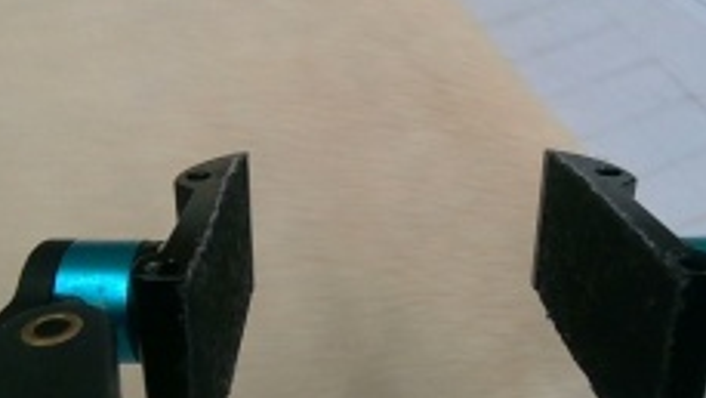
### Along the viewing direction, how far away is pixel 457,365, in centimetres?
That's 17.5 cm.

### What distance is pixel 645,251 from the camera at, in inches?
I'd estimate 3.1 in.

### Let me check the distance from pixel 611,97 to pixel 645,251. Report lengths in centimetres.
They're about 16.6 cm apart.

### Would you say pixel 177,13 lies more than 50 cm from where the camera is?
Nope

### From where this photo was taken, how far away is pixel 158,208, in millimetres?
Approximately 204 mm.

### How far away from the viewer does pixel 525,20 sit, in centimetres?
25.0 cm from the camera.

